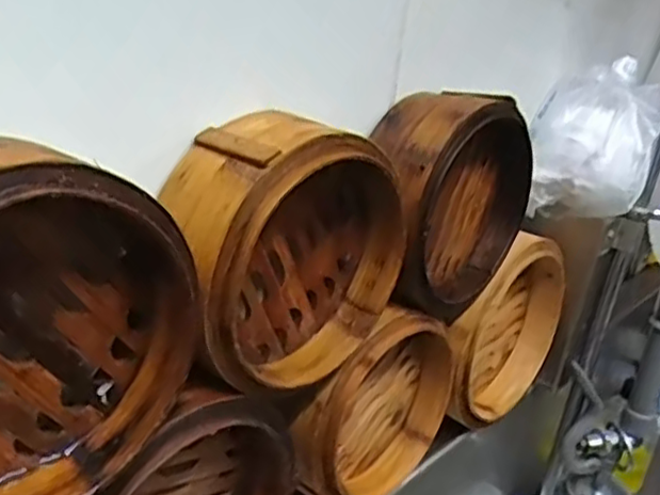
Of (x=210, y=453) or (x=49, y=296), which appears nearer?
(x=49, y=296)

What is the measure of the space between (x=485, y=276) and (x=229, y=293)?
0.26m

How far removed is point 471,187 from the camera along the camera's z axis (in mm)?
502

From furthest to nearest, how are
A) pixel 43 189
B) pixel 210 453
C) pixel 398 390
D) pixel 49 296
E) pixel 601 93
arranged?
1. pixel 601 93
2. pixel 398 390
3. pixel 210 453
4. pixel 49 296
5. pixel 43 189

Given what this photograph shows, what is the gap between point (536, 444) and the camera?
904mm

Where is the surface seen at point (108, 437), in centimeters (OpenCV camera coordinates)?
(-9.9, 8.5, 31.1)

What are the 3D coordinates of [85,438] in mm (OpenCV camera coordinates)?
(-108, 85, 310)

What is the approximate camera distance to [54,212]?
268mm

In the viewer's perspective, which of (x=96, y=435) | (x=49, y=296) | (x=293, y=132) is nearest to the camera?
(x=49, y=296)

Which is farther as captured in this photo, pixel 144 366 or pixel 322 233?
pixel 322 233

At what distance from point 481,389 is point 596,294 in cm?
13.9

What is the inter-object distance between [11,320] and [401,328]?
252 millimetres

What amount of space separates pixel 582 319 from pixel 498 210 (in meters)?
0.20

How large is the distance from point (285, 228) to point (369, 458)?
0.22 meters

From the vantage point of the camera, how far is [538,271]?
0.62 m

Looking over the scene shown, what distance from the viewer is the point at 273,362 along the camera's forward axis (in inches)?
15.62

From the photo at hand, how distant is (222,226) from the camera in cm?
31.3

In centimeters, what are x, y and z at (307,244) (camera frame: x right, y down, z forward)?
(-1.3, -0.2, 39.5)

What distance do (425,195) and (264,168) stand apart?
0.12 metres

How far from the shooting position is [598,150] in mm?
559

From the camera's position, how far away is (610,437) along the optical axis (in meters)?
0.70

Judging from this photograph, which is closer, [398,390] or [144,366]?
[144,366]

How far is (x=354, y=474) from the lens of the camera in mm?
505
